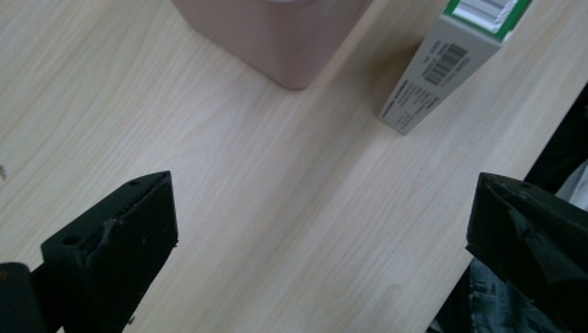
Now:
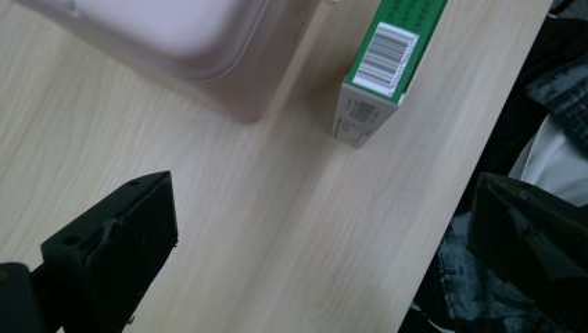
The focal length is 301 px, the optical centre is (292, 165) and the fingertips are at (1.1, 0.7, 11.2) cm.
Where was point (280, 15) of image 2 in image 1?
out of view
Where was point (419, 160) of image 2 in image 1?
[467, 157]
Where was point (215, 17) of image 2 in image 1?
out of view
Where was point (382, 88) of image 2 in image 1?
[486, 22]
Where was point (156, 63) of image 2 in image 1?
out of view
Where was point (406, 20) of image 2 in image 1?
out of view
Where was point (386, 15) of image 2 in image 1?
out of view
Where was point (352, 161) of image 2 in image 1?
[395, 148]
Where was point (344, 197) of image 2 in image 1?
[381, 184]
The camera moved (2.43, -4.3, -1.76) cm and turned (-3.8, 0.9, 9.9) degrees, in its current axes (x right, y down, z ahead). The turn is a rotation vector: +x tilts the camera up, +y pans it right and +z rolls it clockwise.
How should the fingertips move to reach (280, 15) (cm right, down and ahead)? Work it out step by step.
In image 1: out of view, so can't triangulate
Depth by eye ≈ 18.7 cm
Right of the camera = (x - centre x) · depth / focal length = (280 - 292) · 18.7 / 301 = -0.7 cm
Down from the camera = (y - centre y) · depth / focal length = (15 - 165) · 18.7 / 301 = -9.3 cm
From the fingertips = (right, down, depth) - fingertips = (-0.7, -9.3, 18.7) - (1.1, 0.7, 11.2) = (-1.8, -10.0, 7.5) cm
Between the fingers? no
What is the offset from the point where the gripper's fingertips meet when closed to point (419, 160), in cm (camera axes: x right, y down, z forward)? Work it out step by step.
In image 1: (467, 157)
Lens distortion: small
Without the rotation = (467, 157) rotated by (3.8, -0.9, -9.9) degrees = (456, 108)
Shift in y = 108 - 160 = -52 px
Pixels from centre = 108 - 165 = -57 px
Depth = (focal length · move down - pixels from centre · move ahead) / shift = (301 · (-4.3) - (-57) · (-1.76)) / (-52) = (-1294.3 - 100.32) / (-52) = -1394.62 / (-52) = 26.8 cm
Right of the camera = (x - centre x) · depth / focal length = (419 - 292) · 26.8 / 301 = 11.3 cm
Down from the camera = (y - centre y) · depth / focal length = (160 - 165) · 26.8 / 301 = -0.4 cm
From the fingertips = (right, down, depth) - fingertips = (11.3, -0.4, 26.8) - (1.1, 0.7, 11.2) = (10.2, -1.1, 15.6) cm
Between the fingers? no
